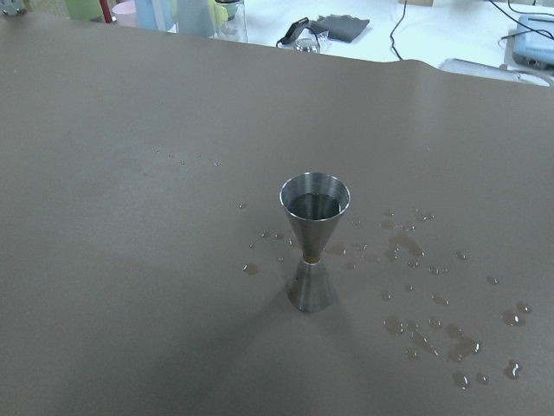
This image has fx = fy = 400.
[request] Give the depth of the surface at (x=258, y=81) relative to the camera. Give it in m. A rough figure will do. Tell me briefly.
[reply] The distance from the camera to the surface at (x=258, y=81) is 0.63 meters.
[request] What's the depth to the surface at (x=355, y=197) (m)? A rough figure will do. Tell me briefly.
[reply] The range from the camera to the surface at (x=355, y=197) is 0.44 meters.
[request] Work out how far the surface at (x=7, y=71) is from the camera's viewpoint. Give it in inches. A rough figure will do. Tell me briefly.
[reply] Looking through the camera, the surface at (x=7, y=71) is about 27 inches away.
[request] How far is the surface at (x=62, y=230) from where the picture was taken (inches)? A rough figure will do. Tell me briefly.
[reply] The depth of the surface at (x=62, y=230) is 16 inches.
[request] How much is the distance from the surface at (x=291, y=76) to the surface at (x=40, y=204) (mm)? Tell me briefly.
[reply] The distance separating the surface at (x=291, y=76) and the surface at (x=40, y=204) is roughly 397 millimeters.
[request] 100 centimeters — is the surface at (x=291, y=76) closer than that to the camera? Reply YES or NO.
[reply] YES
